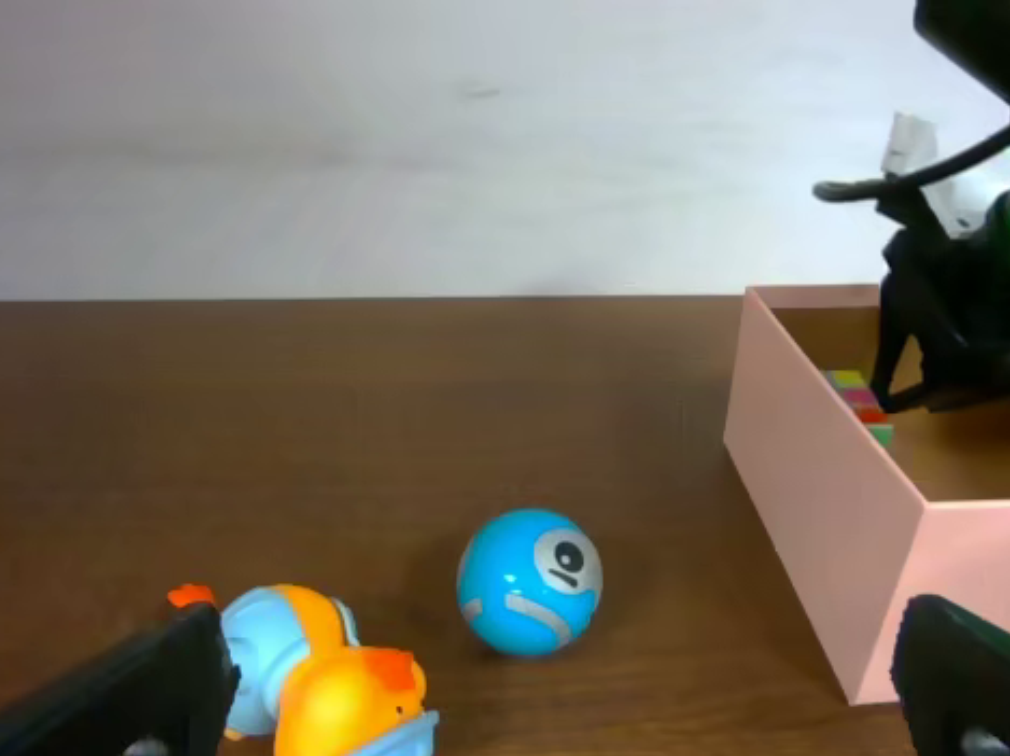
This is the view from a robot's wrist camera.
> Estimate how far from the lens the orange-and-blue duck at column 321, row 679 is.
8.7 inches
> Estimate how far from the lens the blue ball at column 532, row 582 is.
10.2 inches
> distance the orange-and-blue duck at column 321, row 679 and the blue ball at column 532, row 582
3.1 inches
> narrower than 3.8 inches, the blue ball at column 532, row 582? True or false?
True
